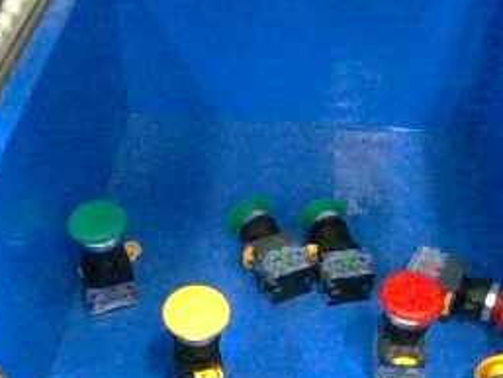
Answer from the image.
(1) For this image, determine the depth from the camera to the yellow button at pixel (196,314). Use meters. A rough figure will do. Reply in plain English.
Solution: I'd estimate 0.47 m.
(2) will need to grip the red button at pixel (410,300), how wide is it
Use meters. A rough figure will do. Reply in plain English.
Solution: Around 0.04 m, I'd say.
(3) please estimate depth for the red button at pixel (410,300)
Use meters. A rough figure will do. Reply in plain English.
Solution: Roughly 0.47 m.
